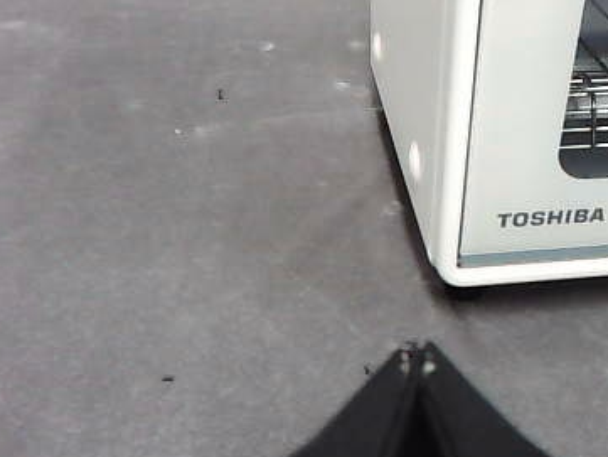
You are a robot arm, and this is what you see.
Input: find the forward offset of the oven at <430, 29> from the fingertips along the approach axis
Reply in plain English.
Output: About 17.0 cm.
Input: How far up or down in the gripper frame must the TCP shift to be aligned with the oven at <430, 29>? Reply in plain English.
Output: Looks like 3.7 cm up.
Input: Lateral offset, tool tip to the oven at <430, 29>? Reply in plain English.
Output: Should be 0.4 cm to the right.
